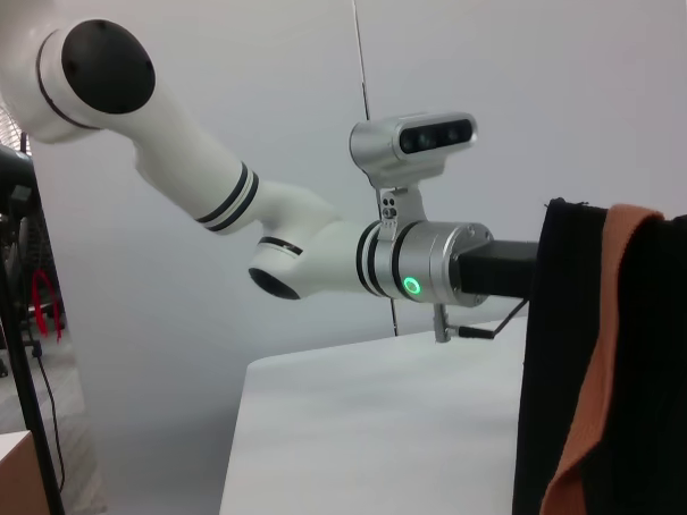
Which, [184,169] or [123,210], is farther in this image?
[123,210]

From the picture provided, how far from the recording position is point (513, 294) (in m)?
0.441

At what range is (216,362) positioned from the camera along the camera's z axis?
862 millimetres

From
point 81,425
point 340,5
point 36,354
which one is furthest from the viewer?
point 36,354

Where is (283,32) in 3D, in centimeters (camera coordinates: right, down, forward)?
(-6.8, -25.5, 78.3)

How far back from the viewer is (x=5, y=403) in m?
2.980

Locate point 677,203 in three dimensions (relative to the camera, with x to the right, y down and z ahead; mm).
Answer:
(421, -68, 870)

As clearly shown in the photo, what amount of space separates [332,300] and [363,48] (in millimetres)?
303

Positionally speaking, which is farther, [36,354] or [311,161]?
[36,354]

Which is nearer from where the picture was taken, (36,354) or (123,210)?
(123,210)

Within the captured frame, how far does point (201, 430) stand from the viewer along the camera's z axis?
2.875 ft

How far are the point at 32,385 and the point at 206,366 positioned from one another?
3.158ft

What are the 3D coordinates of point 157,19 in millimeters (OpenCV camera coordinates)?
(-205, -262, 769)

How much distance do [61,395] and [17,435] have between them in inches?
67.92

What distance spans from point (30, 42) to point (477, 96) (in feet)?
1.681

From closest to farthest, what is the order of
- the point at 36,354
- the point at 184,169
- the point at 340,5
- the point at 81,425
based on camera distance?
the point at 184,169, the point at 340,5, the point at 81,425, the point at 36,354

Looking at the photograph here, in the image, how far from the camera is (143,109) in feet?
1.553

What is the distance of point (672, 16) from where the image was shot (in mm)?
822

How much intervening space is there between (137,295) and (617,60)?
0.641 m

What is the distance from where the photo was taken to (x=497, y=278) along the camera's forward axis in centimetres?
44.6

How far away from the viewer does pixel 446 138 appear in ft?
1.543

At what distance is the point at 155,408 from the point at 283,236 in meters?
0.403

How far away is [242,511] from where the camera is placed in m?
0.492
